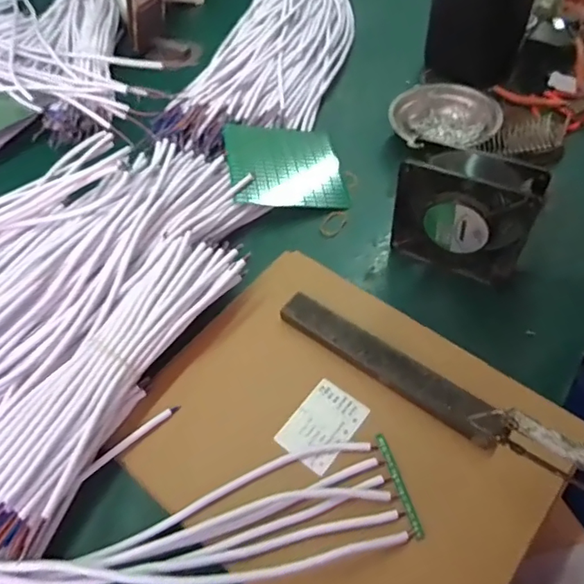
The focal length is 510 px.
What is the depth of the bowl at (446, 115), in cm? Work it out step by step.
Opposite edges: (388, 115), (503, 116)
Actual span: about 14.4 cm
Apparent span = sqrt((503 - 388)^2 + (116 - 115)^2) = 115 px
Depth = focal length * actual span / apparent span = 510 * 14.4 / 115 = 63.9 cm
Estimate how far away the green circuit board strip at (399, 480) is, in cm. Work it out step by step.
Opposite edges: (379, 433), (421, 539)
Actual span: about 8.6 cm
Apparent span = sqrt((421 - 379)^2 + (539 - 433)^2) = 114 px
Depth = focal length * actual span / apparent span = 510 * 8.6 / 114 = 38.5 cm
